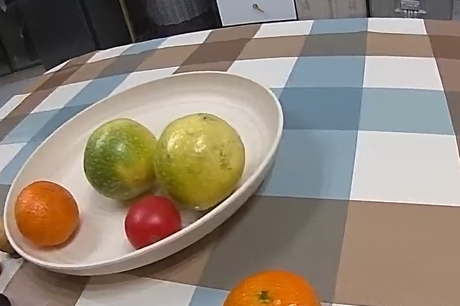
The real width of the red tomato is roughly 3 cm.
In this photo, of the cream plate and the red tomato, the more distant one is the cream plate.
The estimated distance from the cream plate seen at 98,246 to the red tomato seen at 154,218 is 6 cm.
